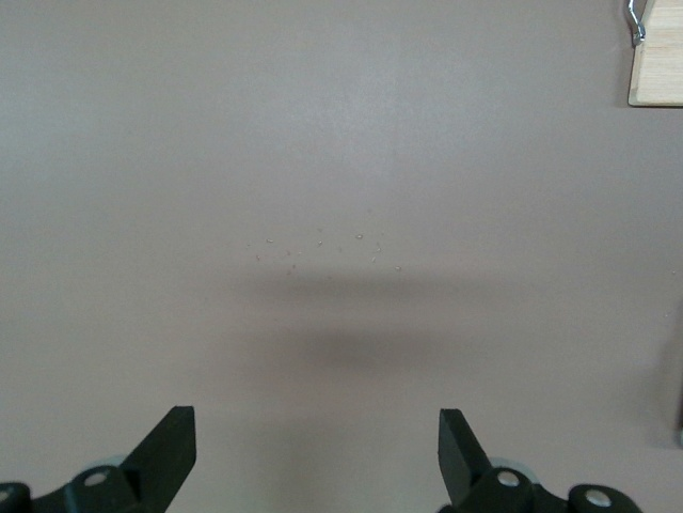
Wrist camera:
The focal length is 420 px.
In camera coordinates, pixel (x=376, y=324) has a depth of 0.52 metres.
Between pixel (x=378, y=266) and pixel (x=310, y=110), the distance is 0.20 metres.
The depth of pixel (x=570, y=285) is 0.49 metres.
The vector from pixel (x=376, y=324) to pixel (x=304, y=347) has a length of 0.10 metres.
The camera sees pixel (x=480, y=263) at a depth of 0.50 metres.
The distance of pixel (x=480, y=263) from pixel (x=570, y=285) is about 0.11 metres.
The z-distance from the camera to pixel (x=304, y=347) is 0.53 metres.
The depth at pixel (x=310, y=110) is 0.48 metres.
